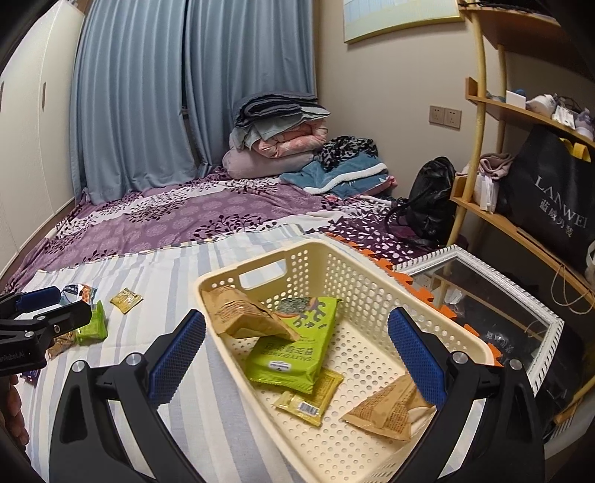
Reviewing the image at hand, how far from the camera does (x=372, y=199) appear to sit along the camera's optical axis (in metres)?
1.068

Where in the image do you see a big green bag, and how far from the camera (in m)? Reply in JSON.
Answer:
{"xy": [293, 345], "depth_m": 0.243}

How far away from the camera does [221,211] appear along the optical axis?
95.4 centimetres

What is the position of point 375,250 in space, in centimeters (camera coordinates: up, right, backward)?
(-1.8, 24.7, -68.9)

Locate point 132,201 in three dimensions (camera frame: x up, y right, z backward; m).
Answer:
(0.266, -0.992, -1.108)

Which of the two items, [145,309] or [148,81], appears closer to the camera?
[145,309]

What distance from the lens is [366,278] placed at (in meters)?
0.272

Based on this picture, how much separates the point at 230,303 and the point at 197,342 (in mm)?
123

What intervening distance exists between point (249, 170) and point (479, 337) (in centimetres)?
133.9

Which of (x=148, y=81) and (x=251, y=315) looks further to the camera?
(x=148, y=81)

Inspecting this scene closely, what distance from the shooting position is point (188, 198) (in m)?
1.096

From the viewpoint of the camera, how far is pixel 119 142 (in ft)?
3.488

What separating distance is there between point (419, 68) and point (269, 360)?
125.4 cm

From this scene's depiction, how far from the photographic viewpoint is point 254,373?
22.4 centimetres

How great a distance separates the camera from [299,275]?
0.338 metres

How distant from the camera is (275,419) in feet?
0.642

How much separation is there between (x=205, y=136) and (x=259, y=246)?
1.147m

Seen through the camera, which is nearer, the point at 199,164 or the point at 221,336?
the point at 221,336

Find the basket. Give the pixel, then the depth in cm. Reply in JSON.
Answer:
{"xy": [353, 281], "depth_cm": 29.1}
